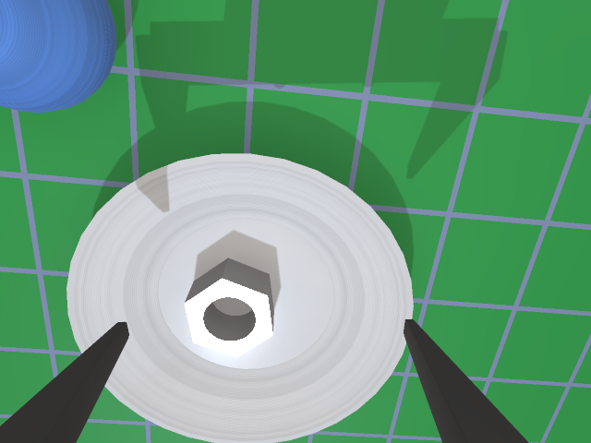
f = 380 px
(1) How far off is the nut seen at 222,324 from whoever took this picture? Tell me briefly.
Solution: Estimated at 194 mm.
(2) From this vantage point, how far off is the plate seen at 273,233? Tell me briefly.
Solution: 187 mm, roughly.
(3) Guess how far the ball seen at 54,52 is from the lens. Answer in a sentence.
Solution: That's 116 mm.
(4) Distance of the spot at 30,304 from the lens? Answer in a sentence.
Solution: Its depth is about 202 mm.
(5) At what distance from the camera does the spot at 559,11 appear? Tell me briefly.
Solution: Somewhere near 158 mm.
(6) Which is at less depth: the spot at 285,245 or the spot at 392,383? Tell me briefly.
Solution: Looks like the spot at 285,245.
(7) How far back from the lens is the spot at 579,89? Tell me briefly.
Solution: Estimated at 170 mm.
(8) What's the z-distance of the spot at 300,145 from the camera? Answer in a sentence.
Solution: I'd estimate 175 mm.
